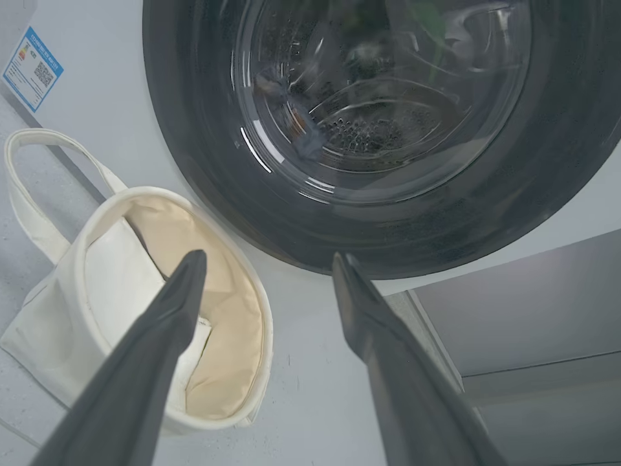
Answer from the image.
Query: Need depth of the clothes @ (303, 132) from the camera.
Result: approximately 48.0 centimetres
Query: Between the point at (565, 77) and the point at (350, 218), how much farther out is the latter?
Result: approximately 11.5 centimetres
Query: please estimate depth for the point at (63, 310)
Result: approximately 28.2 centimetres
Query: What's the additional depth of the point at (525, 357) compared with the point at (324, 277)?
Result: approximately 107.5 centimetres
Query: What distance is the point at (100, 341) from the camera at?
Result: approximately 27.0 centimetres
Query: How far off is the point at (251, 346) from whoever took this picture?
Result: approximately 47.5 centimetres
